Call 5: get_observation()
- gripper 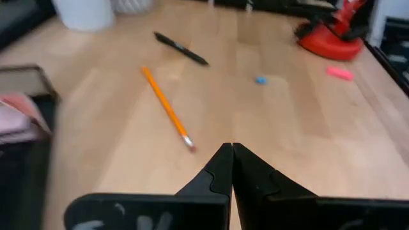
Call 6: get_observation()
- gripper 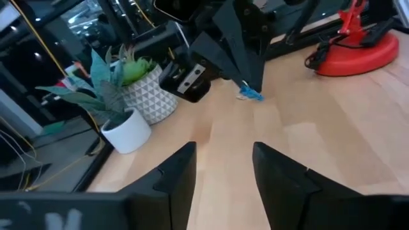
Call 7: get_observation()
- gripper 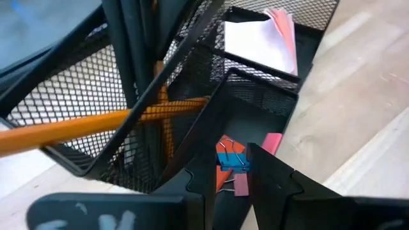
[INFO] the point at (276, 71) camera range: 14.2 cm
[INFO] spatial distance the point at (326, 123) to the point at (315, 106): 1.7 cm
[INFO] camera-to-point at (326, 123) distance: 17.0 cm
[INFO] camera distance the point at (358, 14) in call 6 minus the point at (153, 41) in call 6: -55.7 cm
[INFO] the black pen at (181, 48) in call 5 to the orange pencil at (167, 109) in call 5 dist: 15.8 cm
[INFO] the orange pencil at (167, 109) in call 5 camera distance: 29.0 cm
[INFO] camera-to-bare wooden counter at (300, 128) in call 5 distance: 30.2 cm
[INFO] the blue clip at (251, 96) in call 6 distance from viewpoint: 15.4 cm
